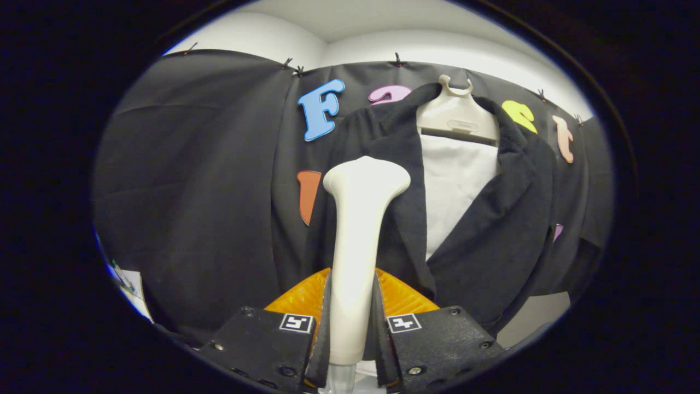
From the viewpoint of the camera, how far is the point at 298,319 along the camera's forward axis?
0.059 m

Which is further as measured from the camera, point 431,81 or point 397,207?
point 431,81

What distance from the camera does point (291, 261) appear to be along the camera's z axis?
841 mm

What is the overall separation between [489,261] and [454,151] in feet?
0.564

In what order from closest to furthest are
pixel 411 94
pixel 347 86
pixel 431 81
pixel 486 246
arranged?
pixel 486 246 → pixel 411 94 → pixel 431 81 → pixel 347 86

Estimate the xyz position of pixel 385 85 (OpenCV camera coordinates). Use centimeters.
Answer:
(13.8, -58.9, 62.2)

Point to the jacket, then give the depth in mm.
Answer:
[493,219], 158 mm

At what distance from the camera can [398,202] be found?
0.667 feet

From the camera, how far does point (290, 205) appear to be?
78.8 cm

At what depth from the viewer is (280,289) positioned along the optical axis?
0.885m

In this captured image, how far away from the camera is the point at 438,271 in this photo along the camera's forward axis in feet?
0.639

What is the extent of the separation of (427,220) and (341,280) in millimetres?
149

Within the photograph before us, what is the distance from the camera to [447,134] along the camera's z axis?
0.693ft

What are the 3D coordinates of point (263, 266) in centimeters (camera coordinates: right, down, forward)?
(-48.9, 40.7, 78.3)

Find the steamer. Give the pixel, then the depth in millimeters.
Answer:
[357, 230], 128 millimeters

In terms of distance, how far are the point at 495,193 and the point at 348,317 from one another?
205mm

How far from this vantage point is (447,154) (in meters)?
0.199

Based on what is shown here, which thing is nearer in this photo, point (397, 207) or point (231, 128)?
point (397, 207)

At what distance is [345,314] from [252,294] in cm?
99.0

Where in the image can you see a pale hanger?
(456,111)
